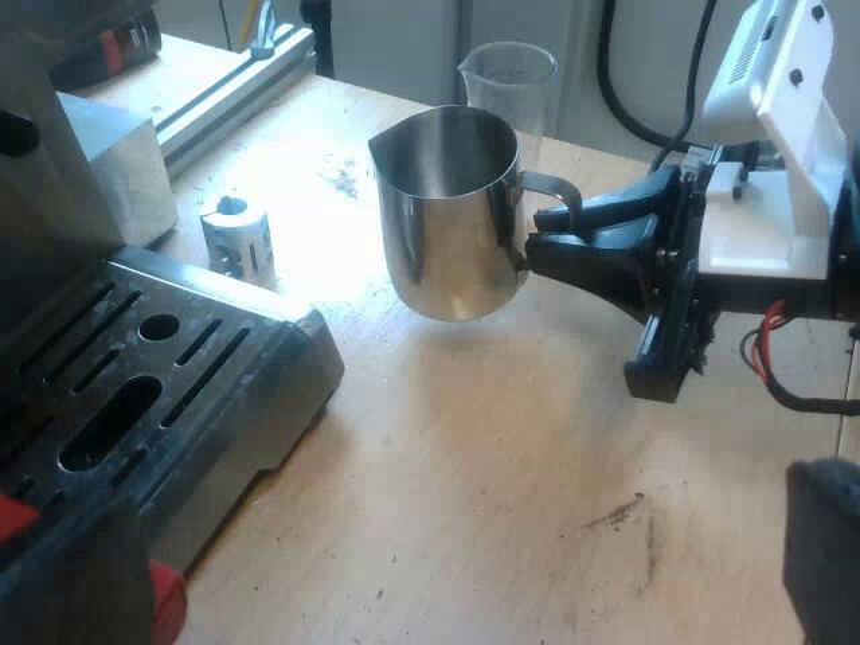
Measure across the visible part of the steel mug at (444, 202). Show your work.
Physical size: about 11.0 cm
Edges: (375, 137), (525, 278)
Size in the image = sqrt((525 - 375)^2 + (278 - 137)^2) = 206 px
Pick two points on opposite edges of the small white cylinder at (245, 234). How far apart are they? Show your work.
Physical size: about 3.7 cm
Edges: (207, 242), (268, 230)
Size in the image = sqrt((268 - 207)^2 + (242 - 230)^2) = 62 px
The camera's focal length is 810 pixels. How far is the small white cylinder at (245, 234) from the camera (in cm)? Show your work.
Distance from the camera = focal length * physical size / size in the image = 810 * 3.7 / 62 = 48.3 cm
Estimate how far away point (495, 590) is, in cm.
36.6
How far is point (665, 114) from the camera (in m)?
1.413
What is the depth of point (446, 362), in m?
0.465
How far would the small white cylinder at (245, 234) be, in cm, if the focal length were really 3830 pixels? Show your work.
Distance from the camera = focal length * physical size / size in the image = 3830 * 3.7 / 62 = 228.6 cm
